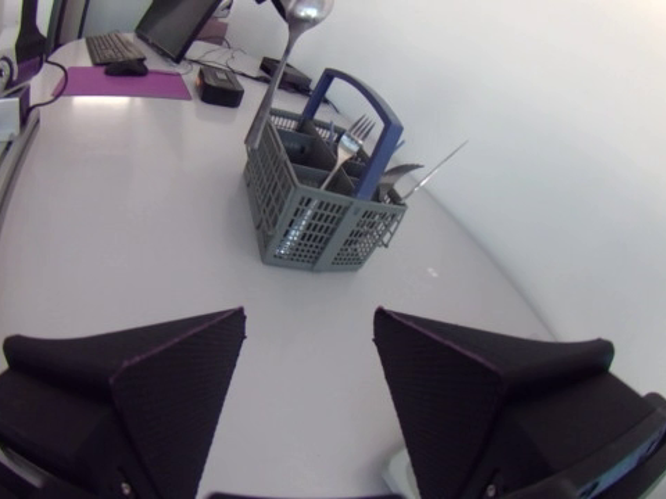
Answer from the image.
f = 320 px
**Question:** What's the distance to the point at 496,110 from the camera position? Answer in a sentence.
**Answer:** The point at 496,110 appears at a camera distance of 0.646 metres.

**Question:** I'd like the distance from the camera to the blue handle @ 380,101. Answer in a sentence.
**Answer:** The blue handle @ 380,101 has a depth from the camera of 0.307 metres.

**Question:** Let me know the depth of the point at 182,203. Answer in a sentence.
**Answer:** Looking through the camera, the point at 182,203 is about 0.380 metres away.

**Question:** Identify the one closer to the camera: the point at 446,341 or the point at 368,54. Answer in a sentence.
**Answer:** In the comparison between the point at 446,341 and the point at 368,54, the closer to the camera is the point at 446,341.

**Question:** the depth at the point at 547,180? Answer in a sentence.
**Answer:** From the lens, the point at 547,180 is about 0.579 metres away.

